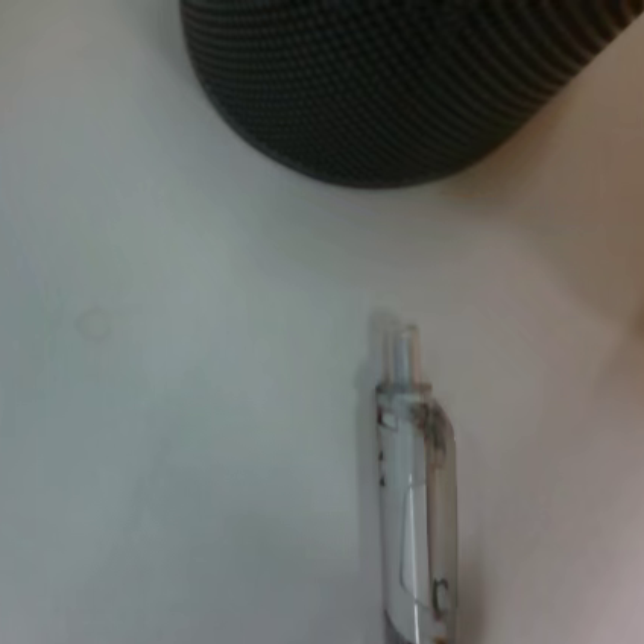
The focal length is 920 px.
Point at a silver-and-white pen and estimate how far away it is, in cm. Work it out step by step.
Location: (412, 518)
Endpoints: (380, 525), (456, 522)
Span in the image = √((456 - 380)² + (525 - 522)²) = 76 px
True span ≈ 1.5 cm
Distance = focal length · true span / span in the image = 920 · 1.5 / 76 = 18.2 cm
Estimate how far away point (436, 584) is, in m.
0.177
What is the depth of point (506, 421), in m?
0.181
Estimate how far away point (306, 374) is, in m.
0.184
